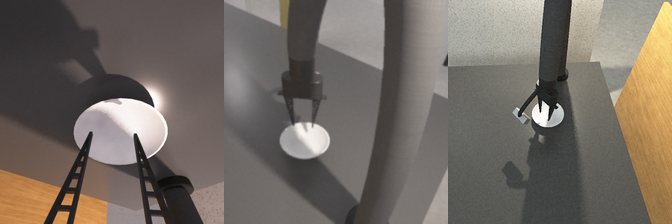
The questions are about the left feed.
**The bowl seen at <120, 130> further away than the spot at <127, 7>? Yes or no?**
yes

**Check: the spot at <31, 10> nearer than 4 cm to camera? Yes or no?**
no

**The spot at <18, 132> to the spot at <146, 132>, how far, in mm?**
about 226 mm

